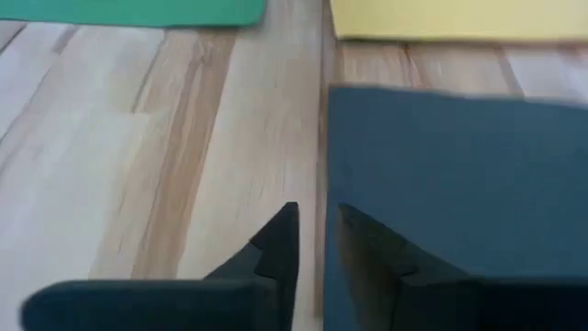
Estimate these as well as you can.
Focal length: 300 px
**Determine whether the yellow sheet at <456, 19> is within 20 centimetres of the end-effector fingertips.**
No.

